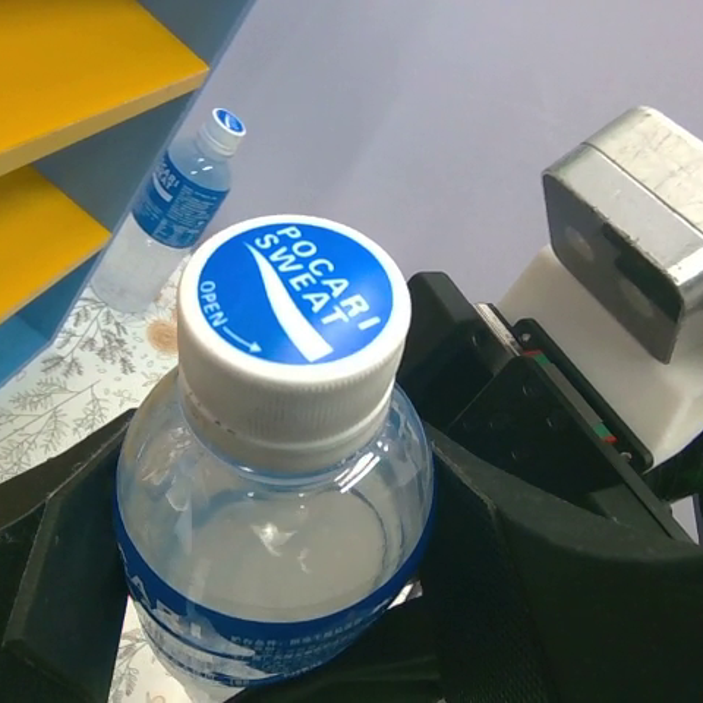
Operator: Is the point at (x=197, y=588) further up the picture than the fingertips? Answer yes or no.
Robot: no
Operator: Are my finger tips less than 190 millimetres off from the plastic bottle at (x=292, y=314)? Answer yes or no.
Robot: yes
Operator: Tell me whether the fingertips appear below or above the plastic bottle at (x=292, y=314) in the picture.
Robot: below
